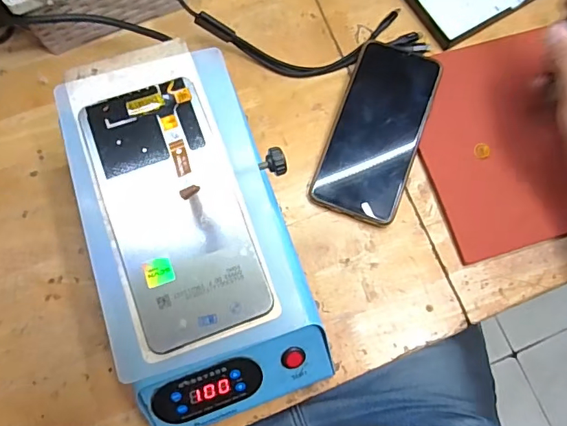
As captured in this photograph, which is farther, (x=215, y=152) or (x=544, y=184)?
(x=544, y=184)

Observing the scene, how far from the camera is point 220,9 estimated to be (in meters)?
0.472

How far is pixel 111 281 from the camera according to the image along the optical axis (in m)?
0.270

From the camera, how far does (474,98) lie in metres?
0.441

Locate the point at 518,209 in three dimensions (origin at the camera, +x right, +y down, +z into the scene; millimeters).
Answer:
(211, -3, 423)

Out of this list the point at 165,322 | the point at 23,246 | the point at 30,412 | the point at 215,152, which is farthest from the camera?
the point at 23,246

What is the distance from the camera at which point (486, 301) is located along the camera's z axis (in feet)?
1.334

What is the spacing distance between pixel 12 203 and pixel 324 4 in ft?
1.132

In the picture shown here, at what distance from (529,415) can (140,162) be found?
1082 mm

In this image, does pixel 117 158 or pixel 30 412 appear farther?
pixel 30 412

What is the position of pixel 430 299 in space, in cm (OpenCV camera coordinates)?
(12.7, 7.5, 40.5)

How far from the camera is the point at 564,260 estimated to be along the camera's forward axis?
0.415 m

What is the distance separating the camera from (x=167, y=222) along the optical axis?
0.954 feet

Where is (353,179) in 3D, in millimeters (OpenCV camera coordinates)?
(62, -29, 423)

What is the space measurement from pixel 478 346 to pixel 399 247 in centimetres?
29.0

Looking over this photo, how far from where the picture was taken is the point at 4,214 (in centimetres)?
41.4

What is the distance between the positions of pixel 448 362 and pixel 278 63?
1.324 feet

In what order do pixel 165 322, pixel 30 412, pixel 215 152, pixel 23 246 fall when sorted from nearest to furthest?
pixel 165 322
pixel 215 152
pixel 30 412
pixel 23 246

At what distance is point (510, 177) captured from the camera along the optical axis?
0.428 m

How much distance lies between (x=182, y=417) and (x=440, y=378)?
0.355m

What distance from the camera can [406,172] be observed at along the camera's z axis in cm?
42.3

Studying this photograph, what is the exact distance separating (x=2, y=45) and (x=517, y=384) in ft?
3.693

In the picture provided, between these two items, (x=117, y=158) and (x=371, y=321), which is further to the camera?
(x=371, y=321)
